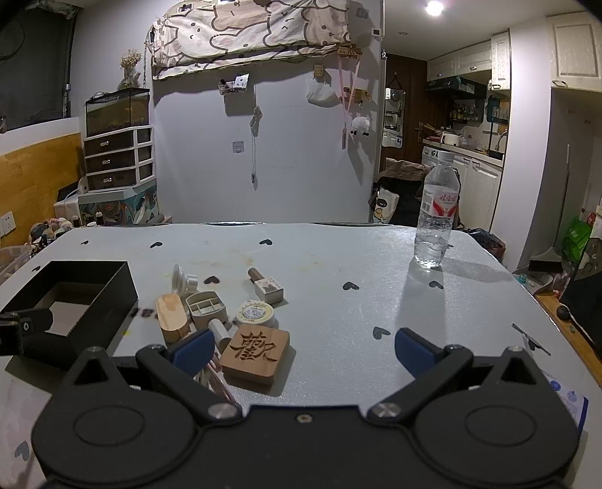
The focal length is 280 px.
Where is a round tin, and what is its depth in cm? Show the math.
Pixel: (254, 313)
Opposite edges: (236, 313), (274, 313)
Apparent size = 274 - 236 = 38 px
Physical size ≈ 5.1 cm
Depth = focal length · physical size / apparent size = 280 · 5.1 / 38 = 37.6 cm
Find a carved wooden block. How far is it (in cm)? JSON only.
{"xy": [256, 348], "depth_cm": 30.5}
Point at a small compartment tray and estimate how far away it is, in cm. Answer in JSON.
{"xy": [207, 307], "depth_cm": 38.2}
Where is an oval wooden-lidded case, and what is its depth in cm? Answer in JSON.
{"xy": [172, 312], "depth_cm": 34.3}
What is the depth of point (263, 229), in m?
0.655
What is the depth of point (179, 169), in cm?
129.1
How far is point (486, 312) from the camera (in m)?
0.388
